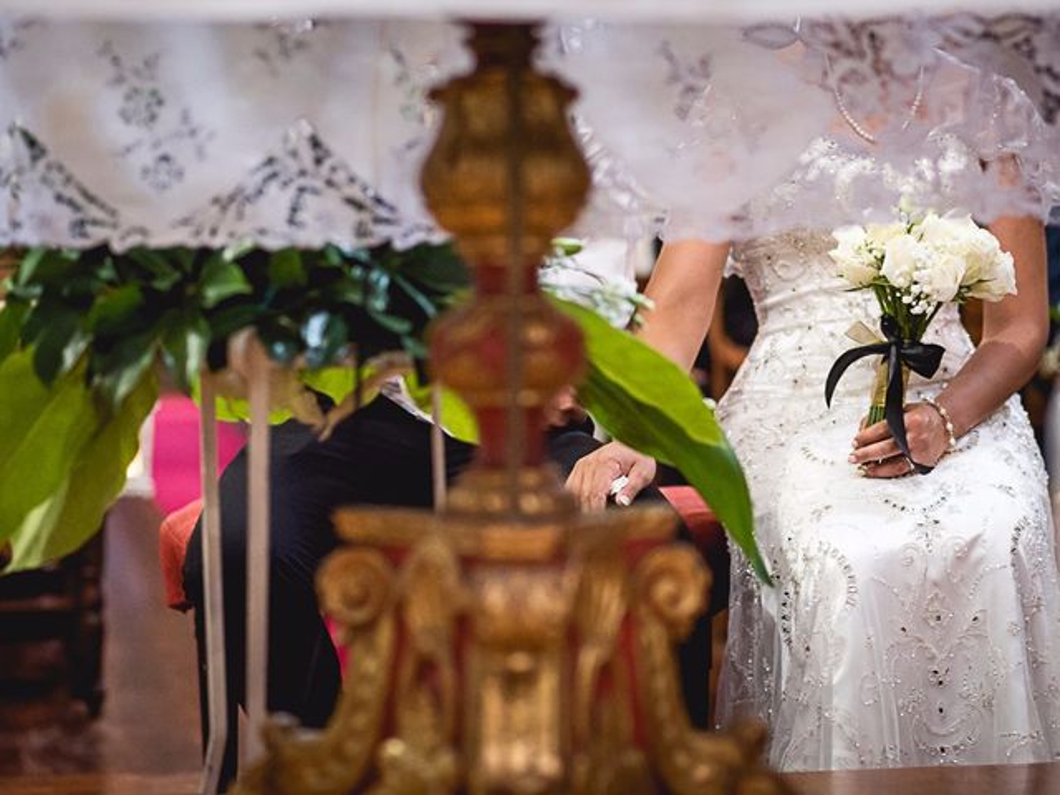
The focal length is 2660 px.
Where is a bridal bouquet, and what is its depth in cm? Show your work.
Pixel: (915, 297)
Endpoints: (868, 419), (948, 217)
Size in pixels = √((948 − 868)² + (419 − 217)²) = 217 px
Physical size ≈ 28.2 cm
Distance = focal length × physical size / size in pixels = 2660 × 28.2 / 217 = 345.7 cm
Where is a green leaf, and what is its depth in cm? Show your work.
Pixel: (663, 419)
Endpoints: (560, 300), (766, 578)
Size in pixels = √((766 − 560)² + (578 − 300)²) = 346 px
Physical size ≈ 32.2 cm
Distance = focal length × physical size / size in pixels = 2660 × 32.2 / 346 = 247.5 cm
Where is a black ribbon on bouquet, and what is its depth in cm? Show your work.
Pixel: (895, 358)
Endpoints: (883, 317), (916, 472)
Size in pixels = √((916 − 883)² + (472 − 317)²) = 158 px
Physical size ≈ 20.9 cm
Distance = focal length × physical size / size in pixels = 2660 × 20.9 / 158 = 351.9 cm
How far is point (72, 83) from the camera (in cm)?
226.9
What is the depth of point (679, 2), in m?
1.97
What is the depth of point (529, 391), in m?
2.08
